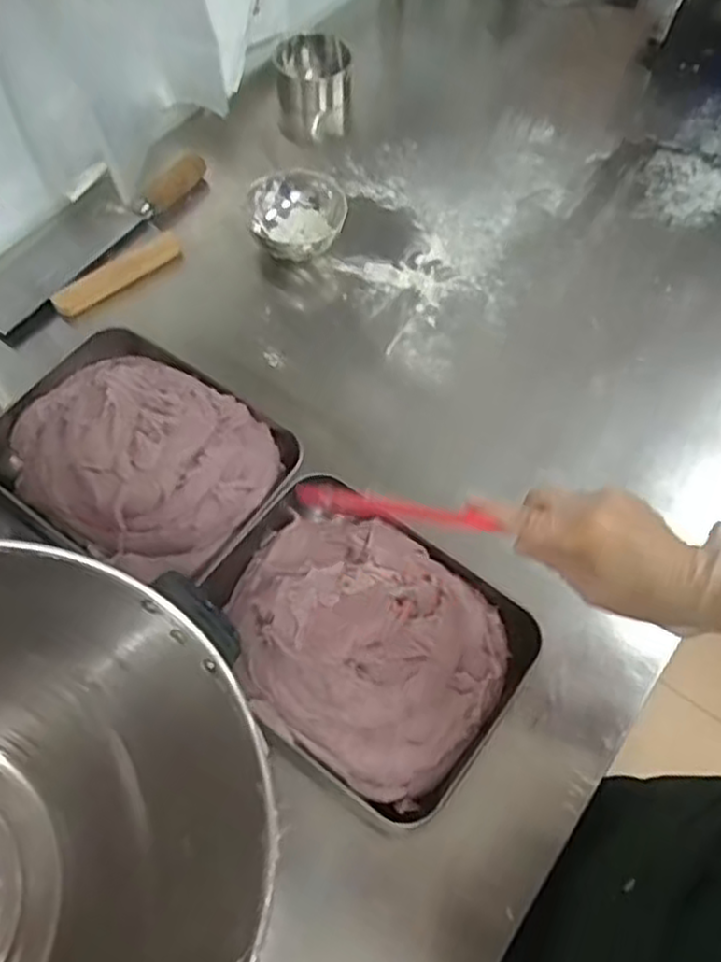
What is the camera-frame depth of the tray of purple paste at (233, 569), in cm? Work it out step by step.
Edge pixels: (205, 573), (472, 765)
Real size across the line of sight ≈ 26.1 cm
Size in the image = sqrt((472 - 205)^2 + (765 - 573)^2) = 329 px
Focal length ≈ 750 px
Distance from the camera = focal length * real size / size in the image = 750 * 26.1 / 329 = 59.5 cm
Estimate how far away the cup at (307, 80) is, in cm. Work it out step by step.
Edge pixels: (312, 32), (312, 143)
Real size across the line of sight ≈ 14.6 cm
Size in the image = 143 - 32 = 111 px
Distance from the camera = focal length * real size / size in the image = 750 * 14.6 / 111 = 98.6 cm
